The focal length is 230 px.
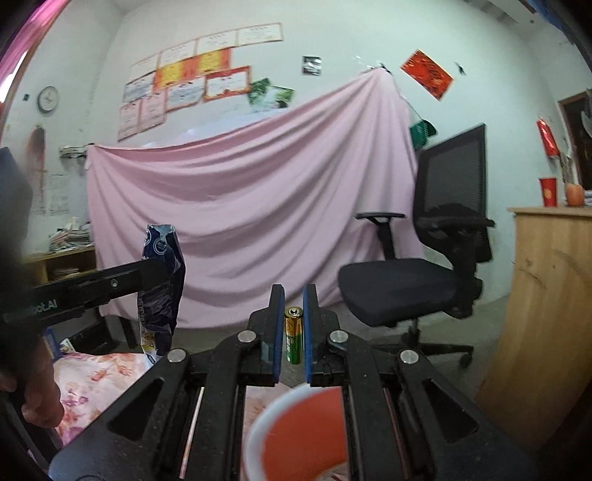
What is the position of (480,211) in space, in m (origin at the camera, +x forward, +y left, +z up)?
(0.478, -0.532, 0.071)

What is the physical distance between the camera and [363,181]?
0.990m

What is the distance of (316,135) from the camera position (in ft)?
3.309

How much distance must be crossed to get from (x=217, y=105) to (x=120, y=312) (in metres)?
1.305

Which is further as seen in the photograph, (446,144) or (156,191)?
(156,191)

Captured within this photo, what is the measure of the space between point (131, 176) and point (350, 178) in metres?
1.166

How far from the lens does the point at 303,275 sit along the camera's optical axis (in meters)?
1.015

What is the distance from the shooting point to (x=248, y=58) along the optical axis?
100.6cm

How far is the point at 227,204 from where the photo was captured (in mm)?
1035

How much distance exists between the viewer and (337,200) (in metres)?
1.014

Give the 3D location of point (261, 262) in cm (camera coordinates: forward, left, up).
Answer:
(103.9, 14.5, -12.1)

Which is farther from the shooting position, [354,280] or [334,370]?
[354,280]

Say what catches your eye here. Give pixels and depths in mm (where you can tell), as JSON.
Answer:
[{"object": "black office chair", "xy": [437, 266], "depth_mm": 721}, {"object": "floral-covered table", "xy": [96, 374]}]

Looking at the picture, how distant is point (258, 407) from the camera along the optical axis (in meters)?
0.268

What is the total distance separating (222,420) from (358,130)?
116.1cm

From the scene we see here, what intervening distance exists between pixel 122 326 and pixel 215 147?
126.2 centimetres

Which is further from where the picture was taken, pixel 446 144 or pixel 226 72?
pixel 226 72

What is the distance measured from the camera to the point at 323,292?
102.8cm
